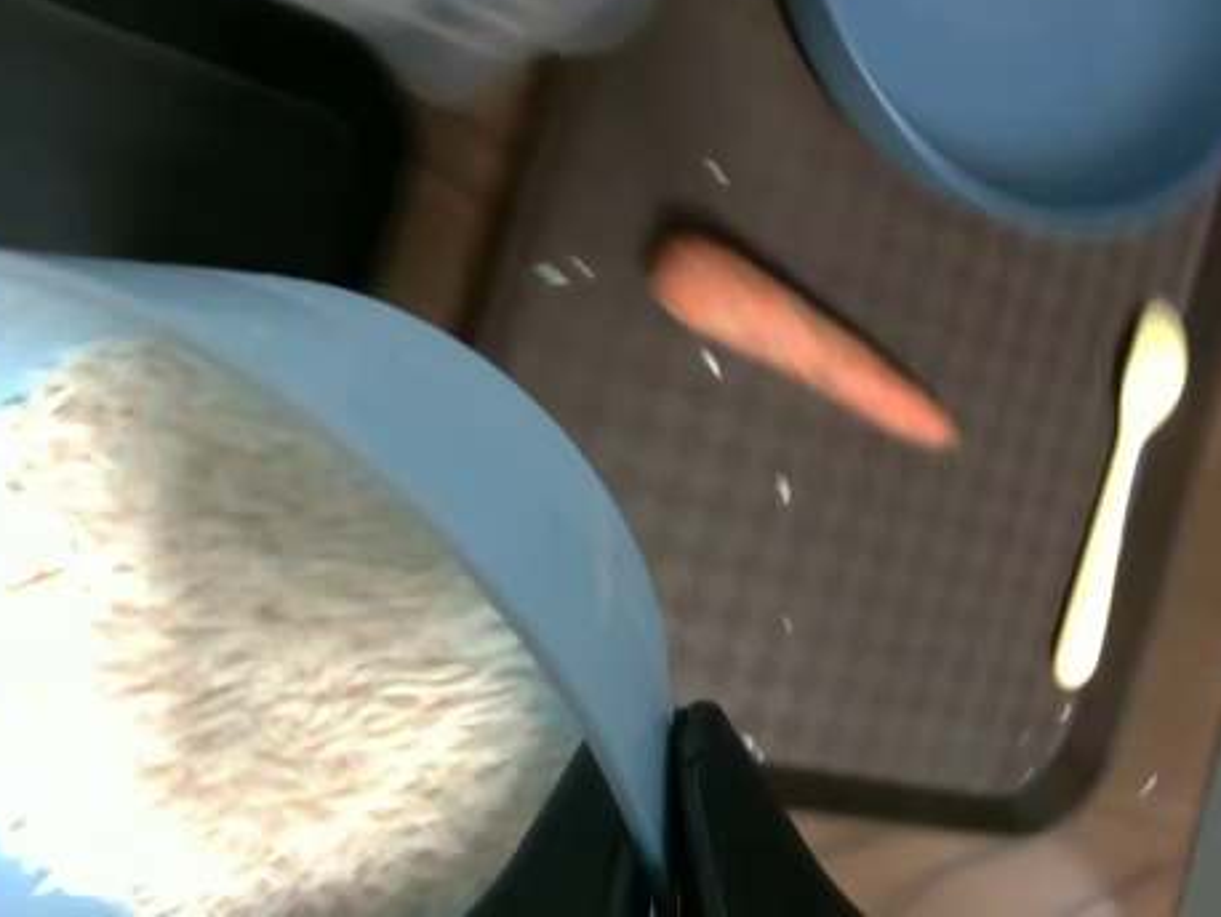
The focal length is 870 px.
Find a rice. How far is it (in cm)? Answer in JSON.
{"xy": [246, 726], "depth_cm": 11.3}
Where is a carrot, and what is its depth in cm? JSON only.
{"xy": [726, 299], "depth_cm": 26.5}
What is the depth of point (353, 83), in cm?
24.0
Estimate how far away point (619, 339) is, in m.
0.276
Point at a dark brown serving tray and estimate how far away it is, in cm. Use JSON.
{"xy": [862, 587], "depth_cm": 31.9}
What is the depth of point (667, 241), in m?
0.278
